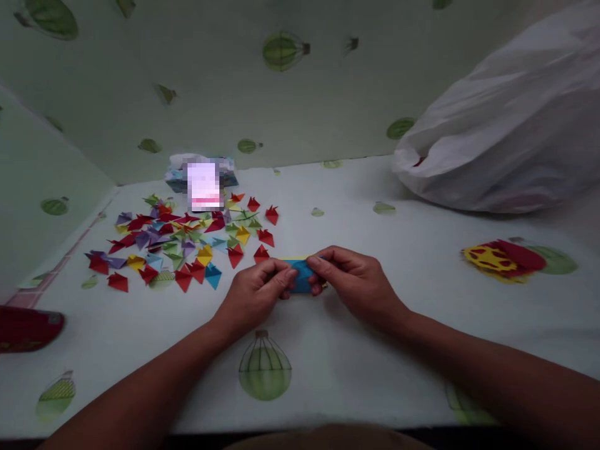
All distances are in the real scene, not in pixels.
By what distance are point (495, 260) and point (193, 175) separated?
0.588m

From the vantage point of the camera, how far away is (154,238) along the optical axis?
13.71 inches

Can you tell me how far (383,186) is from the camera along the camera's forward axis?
1.639 ft

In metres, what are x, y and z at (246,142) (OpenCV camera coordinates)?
(-0.140, -0.284, 0.495)

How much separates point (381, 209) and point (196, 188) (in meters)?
0.413

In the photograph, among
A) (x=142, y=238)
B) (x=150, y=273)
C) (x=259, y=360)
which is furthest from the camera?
(x=142, y=238)

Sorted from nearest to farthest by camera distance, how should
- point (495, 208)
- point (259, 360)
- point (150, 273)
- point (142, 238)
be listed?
point (259, 360), point (150, 273), point (142, 238), point (495, 208)

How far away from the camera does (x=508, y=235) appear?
403 mm

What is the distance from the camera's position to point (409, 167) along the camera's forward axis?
0.382 meters

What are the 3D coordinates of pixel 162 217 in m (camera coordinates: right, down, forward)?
(-0.322, -0.025, 0.405)

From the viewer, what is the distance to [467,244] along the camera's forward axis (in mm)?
382

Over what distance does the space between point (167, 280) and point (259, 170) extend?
43.8 cm

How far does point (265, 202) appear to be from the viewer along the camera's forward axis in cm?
45.3

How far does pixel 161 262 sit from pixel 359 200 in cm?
44.2

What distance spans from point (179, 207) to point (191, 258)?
0.202 meters

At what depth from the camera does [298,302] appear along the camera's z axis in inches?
11.30

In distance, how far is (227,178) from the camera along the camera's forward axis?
461mm

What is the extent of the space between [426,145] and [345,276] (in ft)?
1.132

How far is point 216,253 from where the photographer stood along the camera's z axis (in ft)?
1.124

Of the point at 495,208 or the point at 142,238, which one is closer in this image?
the point at 142,238

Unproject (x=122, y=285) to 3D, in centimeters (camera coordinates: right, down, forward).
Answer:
(-30.8, 13.9, 28.3)

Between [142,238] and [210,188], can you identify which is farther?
[210,188]

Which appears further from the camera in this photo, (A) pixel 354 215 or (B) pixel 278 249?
(A) pixel 354 215
